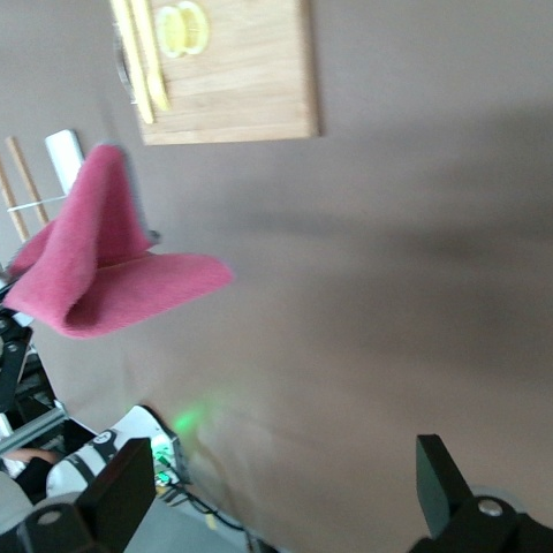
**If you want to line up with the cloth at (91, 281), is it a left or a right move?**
Left.

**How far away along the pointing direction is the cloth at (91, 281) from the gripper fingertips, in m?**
About 0.108 metres.

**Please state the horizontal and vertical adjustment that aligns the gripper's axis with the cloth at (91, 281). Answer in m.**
Left 0.122 metres, up 0.046 metres.

